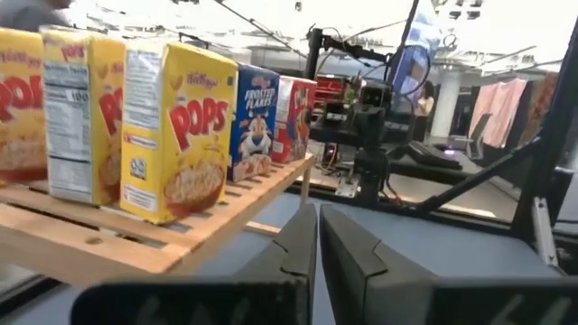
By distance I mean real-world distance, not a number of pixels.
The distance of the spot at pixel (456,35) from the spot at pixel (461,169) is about 456.7 centimetres.
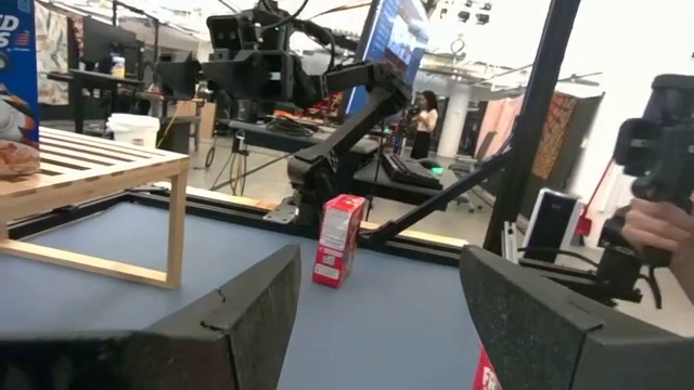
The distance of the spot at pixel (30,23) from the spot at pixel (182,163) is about 18.6 centimetres.
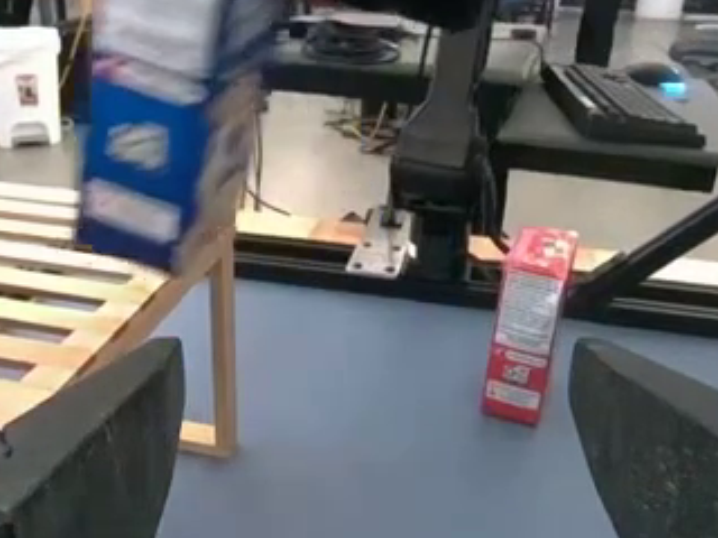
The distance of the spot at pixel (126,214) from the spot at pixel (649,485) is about 19.5 centimetres.
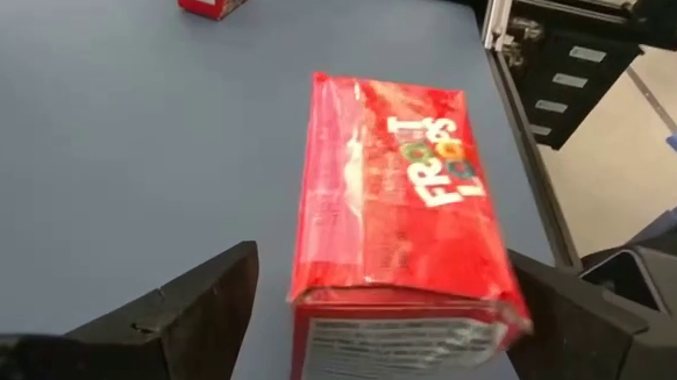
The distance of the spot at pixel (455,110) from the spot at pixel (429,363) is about 6.0 centimetres.
